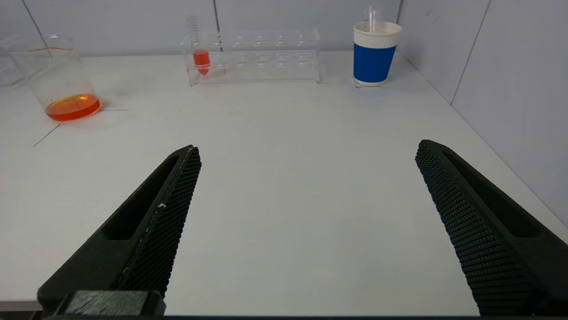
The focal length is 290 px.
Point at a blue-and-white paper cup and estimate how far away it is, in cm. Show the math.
Position in the image: (375, 45)
Edges: (377, 23), (377, 85)
Apparent span = 85 - 23 = 62 px
True span ≈ 10.6 cm
Distance = focal length * true span / apparent span = 290 * 10.6 / 62 = 49.6 cm
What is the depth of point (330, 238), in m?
0.26
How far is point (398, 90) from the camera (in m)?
0.49
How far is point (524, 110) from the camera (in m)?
0.31
